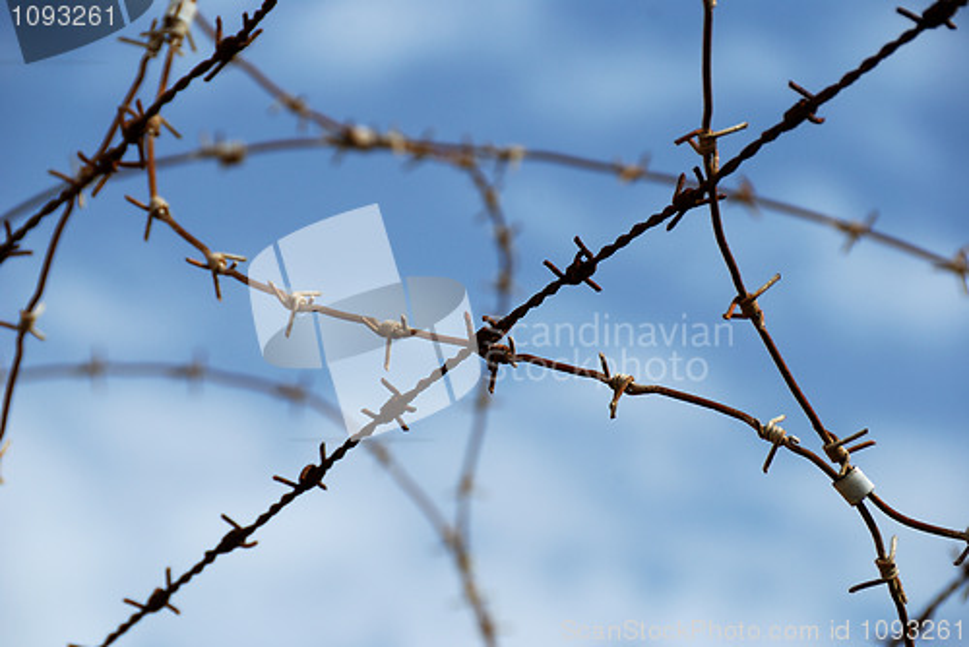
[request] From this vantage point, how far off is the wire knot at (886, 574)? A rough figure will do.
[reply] I'd say 70 centimeters.
